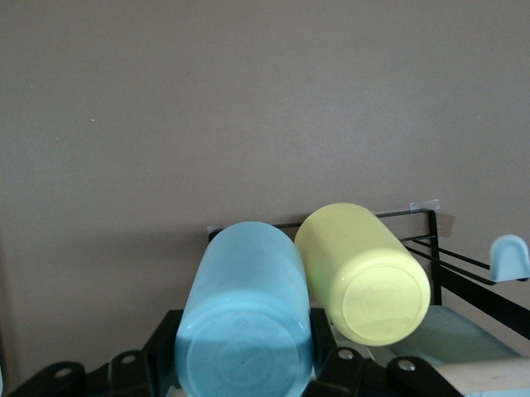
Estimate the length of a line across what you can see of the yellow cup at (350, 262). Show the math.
Real size ≈ 9.8 cm
Opposite edges: (310, 215), (409, 333)
Apparent size = √((409 - 310)² + (333 - 215)²) = 154 px
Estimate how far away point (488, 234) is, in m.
0.339
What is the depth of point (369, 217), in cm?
21.3
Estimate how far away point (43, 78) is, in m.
0.318
